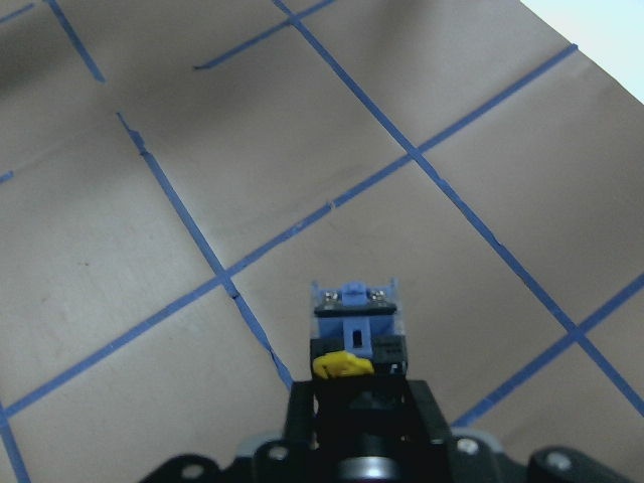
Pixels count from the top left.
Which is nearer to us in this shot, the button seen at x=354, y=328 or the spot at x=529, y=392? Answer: the button seen at x=354, y=328
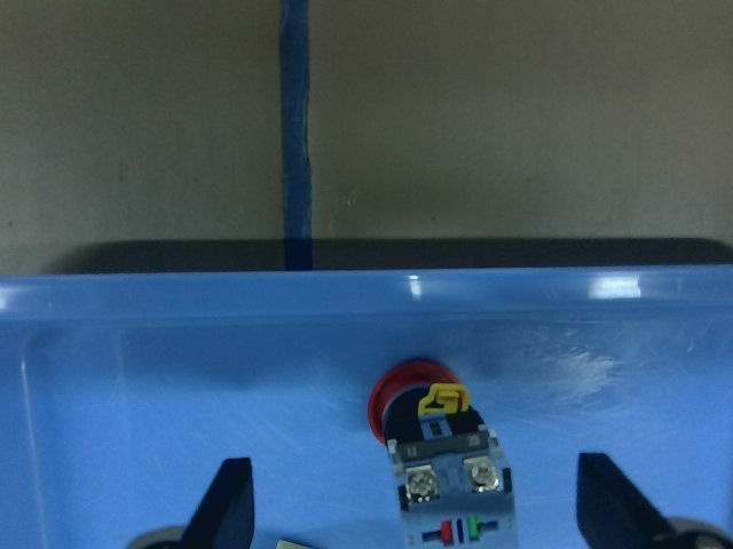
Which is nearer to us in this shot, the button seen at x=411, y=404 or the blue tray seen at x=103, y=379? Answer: the button
